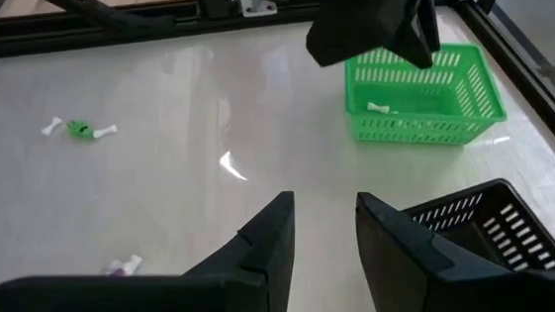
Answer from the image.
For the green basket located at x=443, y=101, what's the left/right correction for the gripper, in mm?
right 160
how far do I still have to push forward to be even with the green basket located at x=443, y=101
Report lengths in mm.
288
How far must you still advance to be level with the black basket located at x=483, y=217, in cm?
14.8
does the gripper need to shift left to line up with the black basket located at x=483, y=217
No
